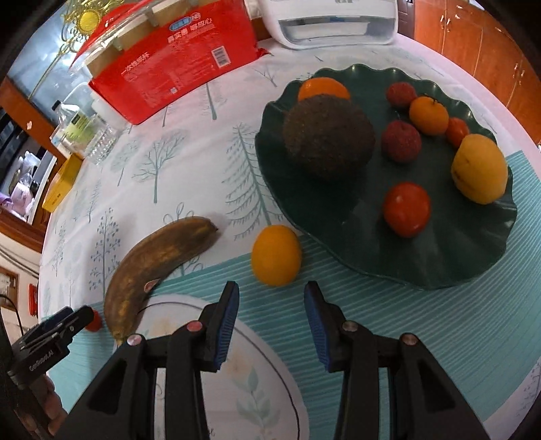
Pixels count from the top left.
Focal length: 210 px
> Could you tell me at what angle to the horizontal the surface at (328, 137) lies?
36 deg
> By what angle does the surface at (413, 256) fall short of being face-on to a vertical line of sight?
26 deg
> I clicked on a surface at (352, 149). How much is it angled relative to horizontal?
58 deg
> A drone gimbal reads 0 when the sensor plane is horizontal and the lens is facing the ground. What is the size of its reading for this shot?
29 deg
